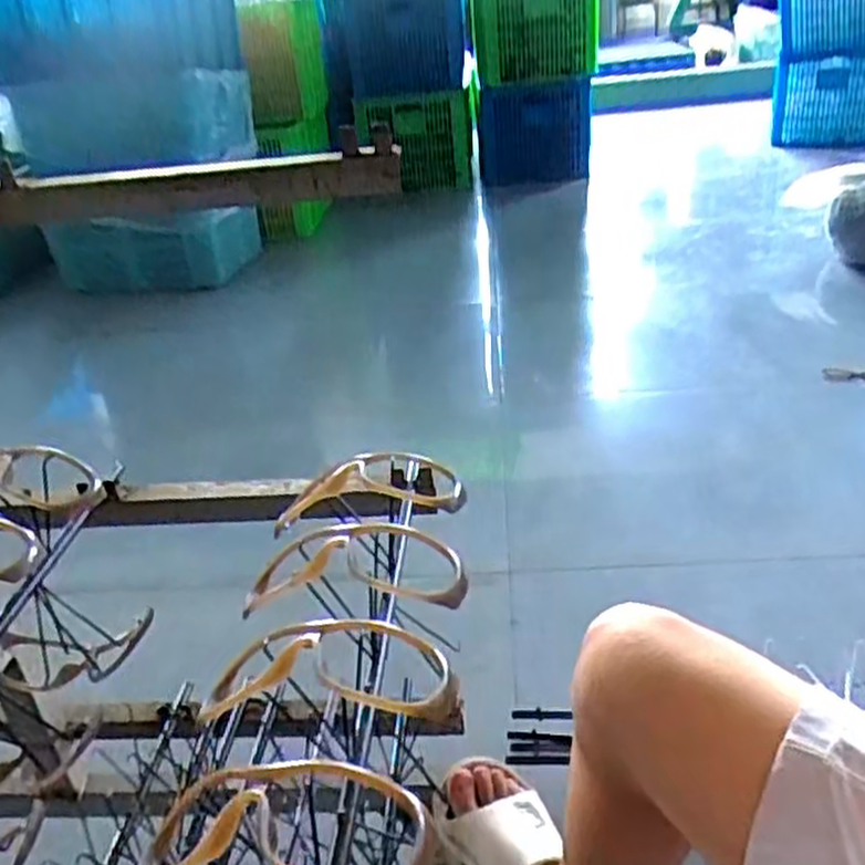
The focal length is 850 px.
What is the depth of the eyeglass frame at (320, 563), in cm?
47.8
